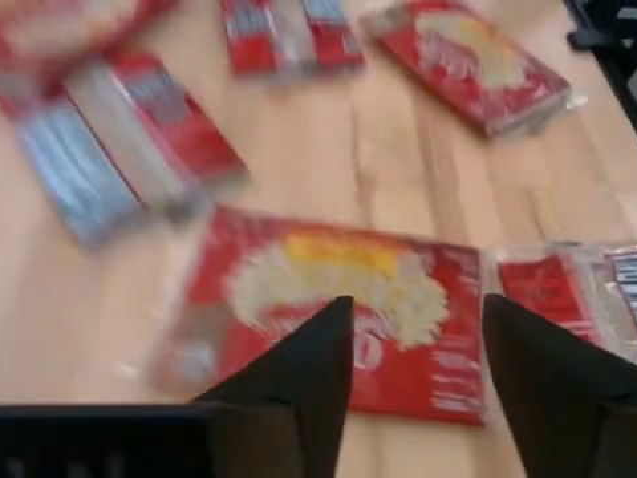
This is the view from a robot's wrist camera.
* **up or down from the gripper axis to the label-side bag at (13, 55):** Up.
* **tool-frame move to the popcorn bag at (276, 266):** Left 70 mm, down 43 mm, forward 135 mm.
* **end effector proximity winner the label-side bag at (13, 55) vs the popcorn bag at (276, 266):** The popcorn bag.
